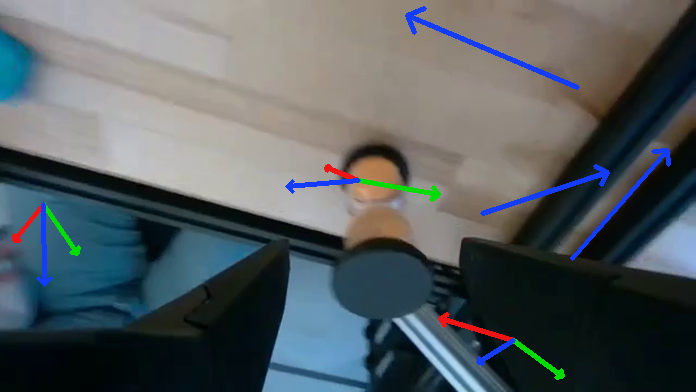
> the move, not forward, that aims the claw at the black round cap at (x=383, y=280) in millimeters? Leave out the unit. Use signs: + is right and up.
(+5, -34)
